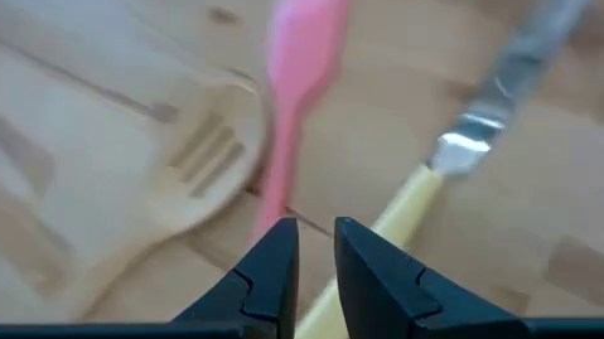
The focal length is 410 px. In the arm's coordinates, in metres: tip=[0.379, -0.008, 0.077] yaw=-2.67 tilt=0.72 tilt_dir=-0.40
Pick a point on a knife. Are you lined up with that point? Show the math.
Knife: at (476, 134)
Where the gripper would land if lowered vertically: (399, 238)
Offset right in the picture ≈ 0.033 m
Offset up in the picture ≈ 0.043 m
Picture right, in the arm's axes = (cos(yaw), sin(yaw)) = (cos(-2.67), sin(-2.67)) = (-0.891, -0.454)
Picture up, in the arm's axes = (-sin(yaw), cos(yaw)) = (0.454, -0.891)
Move = offset right × picture right + offset up × picture up = 0.033 × (-0.891, -0.454) + 0.043 × (0.454, -0.891) = (-0.010, -0.053) m
New position = tip + move = (0.379, -0.008) + (-0.010, -0.053) = (0.369, -0.061) m
Distance to move = √((-0.010)² + (-0.053)²) = 0.054 m
Lined up (within 0.02 m)? 0.054 ≥ 0.02, so no
